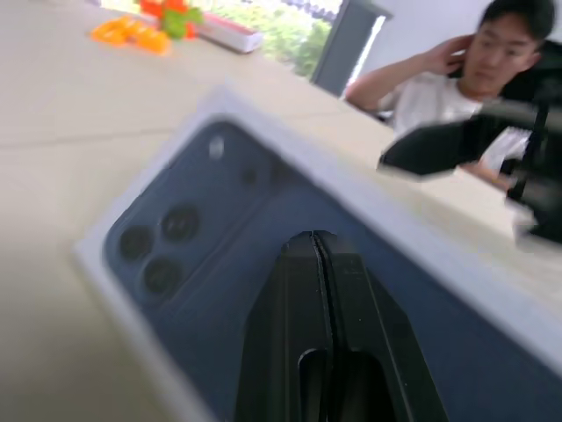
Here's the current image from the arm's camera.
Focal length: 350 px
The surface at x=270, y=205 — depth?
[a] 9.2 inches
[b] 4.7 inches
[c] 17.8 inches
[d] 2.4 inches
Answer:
[b]
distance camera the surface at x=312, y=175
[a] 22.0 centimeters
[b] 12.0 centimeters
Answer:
[b]
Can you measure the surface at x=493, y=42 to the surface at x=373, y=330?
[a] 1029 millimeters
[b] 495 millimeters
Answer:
[a]
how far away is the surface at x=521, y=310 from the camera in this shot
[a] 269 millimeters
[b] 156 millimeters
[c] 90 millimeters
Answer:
[c]
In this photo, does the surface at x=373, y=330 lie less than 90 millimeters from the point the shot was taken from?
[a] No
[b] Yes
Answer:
[b]
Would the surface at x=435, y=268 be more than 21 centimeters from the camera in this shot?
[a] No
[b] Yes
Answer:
[a]
